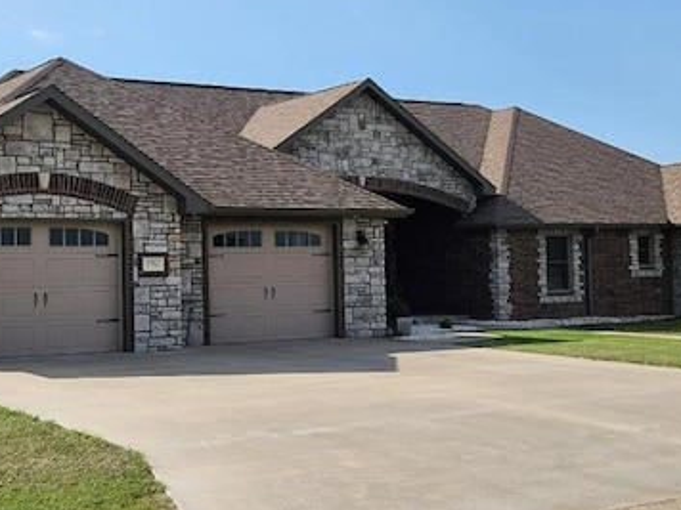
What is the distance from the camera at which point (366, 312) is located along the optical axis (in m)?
20.2

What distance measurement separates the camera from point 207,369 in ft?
47.3

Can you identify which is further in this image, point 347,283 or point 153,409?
point 347,283

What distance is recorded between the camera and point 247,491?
22.6ft

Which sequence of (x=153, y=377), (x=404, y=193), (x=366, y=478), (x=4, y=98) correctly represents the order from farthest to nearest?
(x=404, y=193) > (x=4, y=98) > (x=153, y=377) > (x=366, y=478)

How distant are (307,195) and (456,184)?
746 centimetres

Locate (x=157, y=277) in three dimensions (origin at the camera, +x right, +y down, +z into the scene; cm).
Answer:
(-314, 39, 1726)

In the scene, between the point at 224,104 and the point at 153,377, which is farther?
the point at 224,104

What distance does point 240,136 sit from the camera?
22.6 metres

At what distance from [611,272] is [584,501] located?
21225 mm

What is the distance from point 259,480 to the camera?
7.22 m

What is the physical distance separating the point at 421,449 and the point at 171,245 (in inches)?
391

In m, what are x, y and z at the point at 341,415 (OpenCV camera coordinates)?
(0.01, 1.61, 10.12)

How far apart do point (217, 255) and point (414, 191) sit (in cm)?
748

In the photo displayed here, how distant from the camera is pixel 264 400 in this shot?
1126 centimetres

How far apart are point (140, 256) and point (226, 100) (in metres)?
10.4

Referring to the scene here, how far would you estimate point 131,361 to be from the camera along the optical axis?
15.4 metres

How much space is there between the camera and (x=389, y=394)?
11670 mm

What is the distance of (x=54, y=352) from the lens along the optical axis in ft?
54.3

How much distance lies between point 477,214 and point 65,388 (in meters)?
15.3

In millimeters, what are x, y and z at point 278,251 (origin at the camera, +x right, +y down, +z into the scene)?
(-1201, -74, 19441)

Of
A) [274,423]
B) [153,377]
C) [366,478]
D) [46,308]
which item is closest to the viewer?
[366,478]
